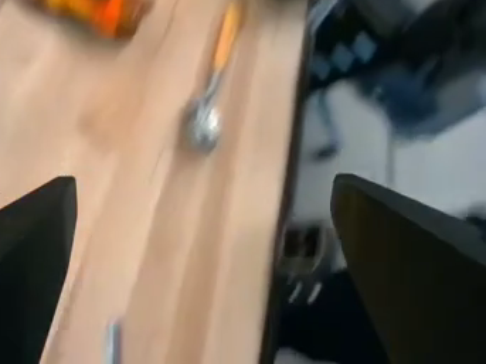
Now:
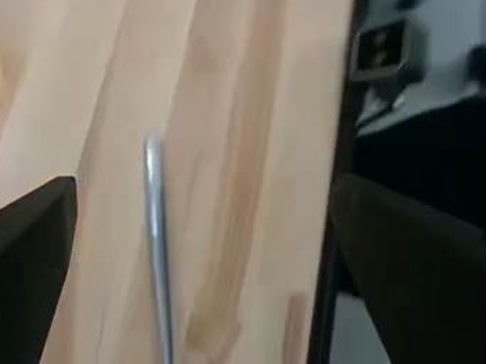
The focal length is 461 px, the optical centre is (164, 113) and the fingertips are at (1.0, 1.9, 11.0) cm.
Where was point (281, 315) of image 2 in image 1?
out of view
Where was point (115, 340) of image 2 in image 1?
out of view
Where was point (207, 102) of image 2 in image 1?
[161, 285]
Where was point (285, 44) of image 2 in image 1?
[227, 230]
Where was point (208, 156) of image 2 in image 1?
[158, 338]
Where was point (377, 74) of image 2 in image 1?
[299, 265]
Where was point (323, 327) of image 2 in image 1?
out of view
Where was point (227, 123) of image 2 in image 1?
[176, 303]
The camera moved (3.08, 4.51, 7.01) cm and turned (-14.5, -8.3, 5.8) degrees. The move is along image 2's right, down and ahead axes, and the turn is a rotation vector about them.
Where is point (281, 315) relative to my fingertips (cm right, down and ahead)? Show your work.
In image 1: out of view, so can't triangulate
Depth ≈ 29.9 cm
Right of the camera = (x − centre x) × depth / focal length = (281 − 164) × 29.9 / 461 = 7.6 cm
Down from the camera = (y − centre y) × depth / focal length = (315 − 113) × 29.9 / 461 = 13.1 cm
From the fingertips = (right, down, depth) − fingertips = (7.6, 13.1, 29.9) − (1.0, 1.9, 11.0) = (6.6, 11.2, 18.9) cm
Between the fingers? no
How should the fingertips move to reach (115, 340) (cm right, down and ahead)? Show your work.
In image 1: out of view, so can't triangulate
Depth ≈ 24.6 cm
Right of the camera = (x − centre x) × depth / focal length = (115 − 164) × 24.6 / 461 = -2.6 cm
Down from the camera = (y − centre y) × depth / focal length = (340 − 113) × 24.6 / 461 = 12.1 cm
From the fingertips = (right, down, depth) − fingertips = (-2.6, 12.1, 24.6) − (1.0, 1.9, 11.0) = (-3.6, 10.2, 13.6) cm
Between the fingers? no
